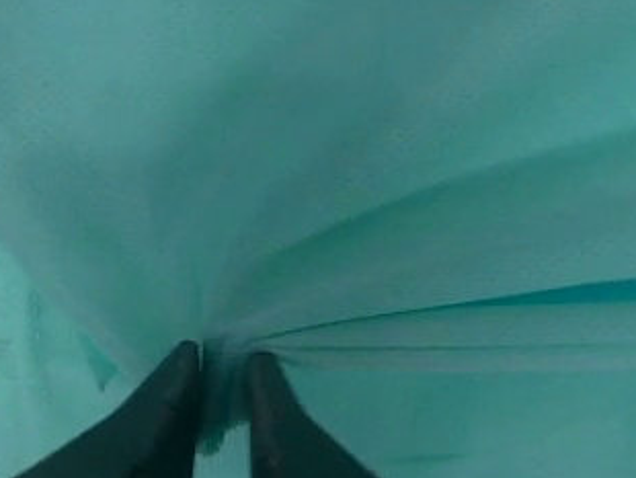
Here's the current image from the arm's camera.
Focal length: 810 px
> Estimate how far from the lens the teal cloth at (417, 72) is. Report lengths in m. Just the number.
0.176
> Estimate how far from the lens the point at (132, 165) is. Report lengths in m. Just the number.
0.174
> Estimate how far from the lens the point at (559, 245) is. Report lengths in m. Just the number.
0.186
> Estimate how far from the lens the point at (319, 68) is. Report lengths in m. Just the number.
0.175
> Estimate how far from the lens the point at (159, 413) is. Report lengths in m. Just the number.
0.105
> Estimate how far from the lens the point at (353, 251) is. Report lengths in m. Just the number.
0.182
